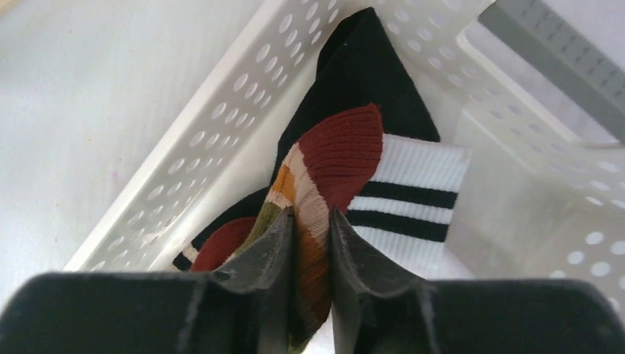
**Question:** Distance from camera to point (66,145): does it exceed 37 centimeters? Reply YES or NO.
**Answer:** NO

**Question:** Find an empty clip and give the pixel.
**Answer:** no empty clip in view

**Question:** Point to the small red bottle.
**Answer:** no small red bottle in view

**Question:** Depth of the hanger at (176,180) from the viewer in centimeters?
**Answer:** can't see any hanger

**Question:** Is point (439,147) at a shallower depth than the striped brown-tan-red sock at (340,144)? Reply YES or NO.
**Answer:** NO

